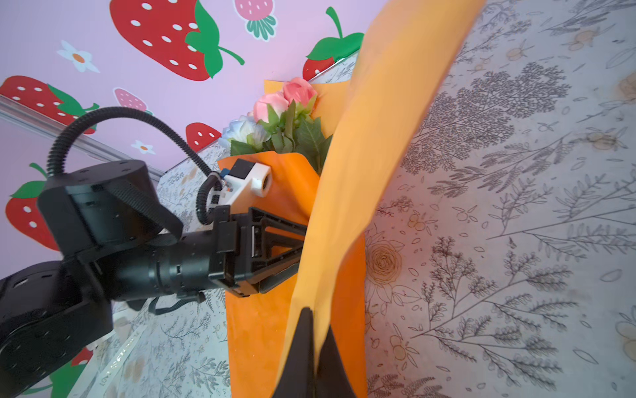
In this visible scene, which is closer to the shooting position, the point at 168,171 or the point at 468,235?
the point at 468,235

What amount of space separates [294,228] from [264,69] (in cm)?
37.3

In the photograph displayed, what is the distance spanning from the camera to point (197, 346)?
0.344 meters

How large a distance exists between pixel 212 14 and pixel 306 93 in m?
0.211

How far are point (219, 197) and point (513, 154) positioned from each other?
30.0cm

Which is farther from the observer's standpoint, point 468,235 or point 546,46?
point 546,46

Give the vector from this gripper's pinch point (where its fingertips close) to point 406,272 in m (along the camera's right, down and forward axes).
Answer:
(0.090, 0.021, 0.120)

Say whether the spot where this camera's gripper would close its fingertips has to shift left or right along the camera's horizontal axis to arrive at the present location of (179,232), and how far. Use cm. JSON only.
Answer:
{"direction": "left", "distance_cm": 12.1}

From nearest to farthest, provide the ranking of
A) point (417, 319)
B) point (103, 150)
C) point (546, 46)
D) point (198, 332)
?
1. point (417, 319)
2. point (546, 46)
3. point (198, 332)
4. point (103, 150)

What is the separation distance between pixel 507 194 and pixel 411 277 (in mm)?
107

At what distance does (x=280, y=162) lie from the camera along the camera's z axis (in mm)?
283

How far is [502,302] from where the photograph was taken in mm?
169

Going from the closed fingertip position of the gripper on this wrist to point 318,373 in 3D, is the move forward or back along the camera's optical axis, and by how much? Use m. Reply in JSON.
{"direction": "back", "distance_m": 0.032}

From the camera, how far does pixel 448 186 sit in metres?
0.222

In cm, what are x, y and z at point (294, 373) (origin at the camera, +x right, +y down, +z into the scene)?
(-0.5, 4.7, 6.2)

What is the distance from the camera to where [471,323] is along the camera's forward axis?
17.5 cm

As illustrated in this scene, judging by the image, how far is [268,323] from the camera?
252 millimetres

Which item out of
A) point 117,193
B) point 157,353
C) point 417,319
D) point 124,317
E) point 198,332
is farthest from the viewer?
point 124,317

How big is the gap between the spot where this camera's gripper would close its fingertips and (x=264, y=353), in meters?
0.190

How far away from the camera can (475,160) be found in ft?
0.710

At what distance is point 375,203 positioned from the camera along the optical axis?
7.5 centimetres

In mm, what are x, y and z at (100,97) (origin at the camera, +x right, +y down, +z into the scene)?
(-519, -218, 540)

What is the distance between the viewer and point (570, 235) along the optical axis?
0.162 m

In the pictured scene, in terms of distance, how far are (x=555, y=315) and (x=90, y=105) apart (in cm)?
88.7

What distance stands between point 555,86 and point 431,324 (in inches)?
9.02

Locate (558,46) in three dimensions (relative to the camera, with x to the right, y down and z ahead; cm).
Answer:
(23.3, -13.1, 21.2)

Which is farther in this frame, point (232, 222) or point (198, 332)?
point (198, 332)
